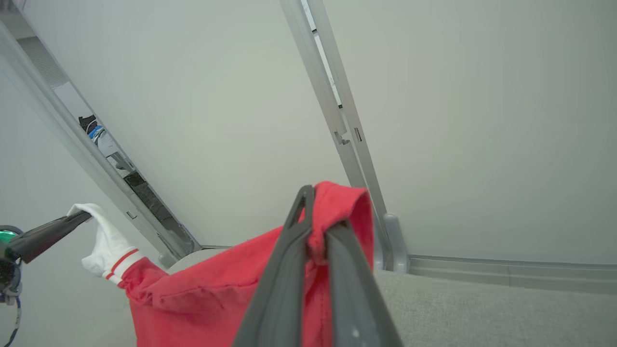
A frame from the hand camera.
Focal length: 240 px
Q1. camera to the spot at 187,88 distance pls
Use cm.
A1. 71.6 centimeters

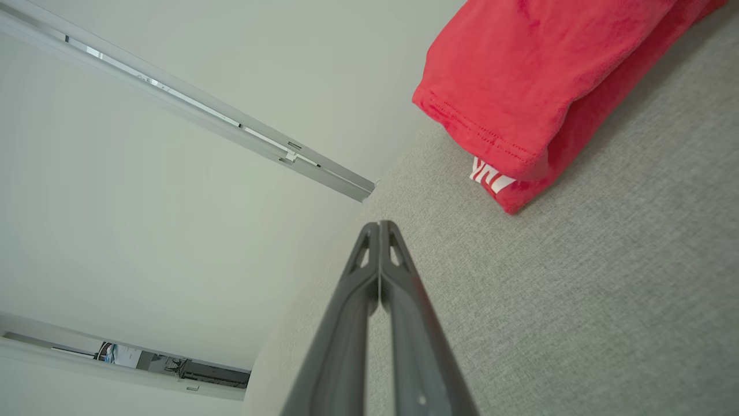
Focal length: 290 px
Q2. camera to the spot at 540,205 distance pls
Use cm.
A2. 18.4 centimeters

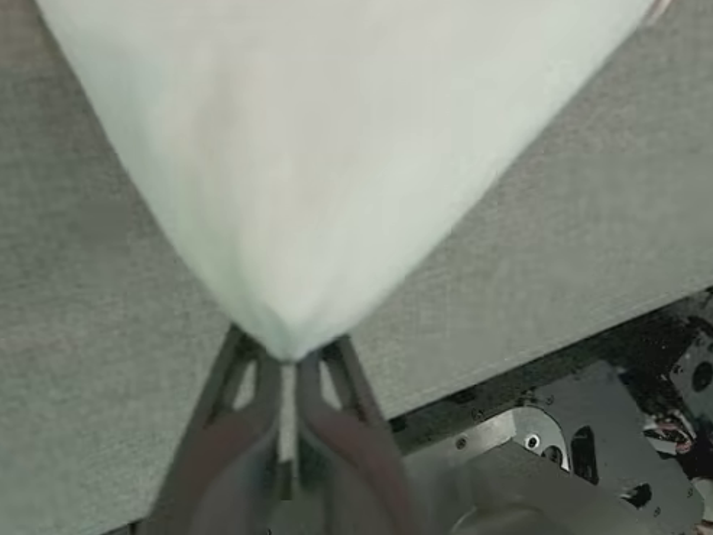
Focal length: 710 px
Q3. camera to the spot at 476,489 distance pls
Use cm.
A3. 50.1 centimeters

